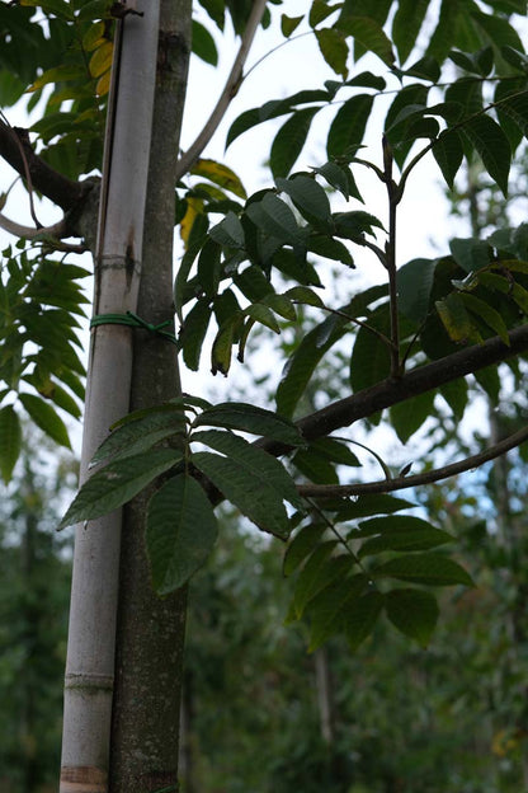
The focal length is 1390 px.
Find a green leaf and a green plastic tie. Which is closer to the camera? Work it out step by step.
Green leaf: pixel (178, 533), depth ≈ 118.7 cm
Green plastic tie: pixel (133, 323), depth ≈ 154.5 cm
Comparison: 118.7 < 154.5
Closer to the camera: green leaf
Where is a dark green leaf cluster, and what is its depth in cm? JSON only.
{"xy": [191, 478], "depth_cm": 123.7}
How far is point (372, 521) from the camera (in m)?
1.654
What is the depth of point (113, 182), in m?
1.603
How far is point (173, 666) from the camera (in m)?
1.433
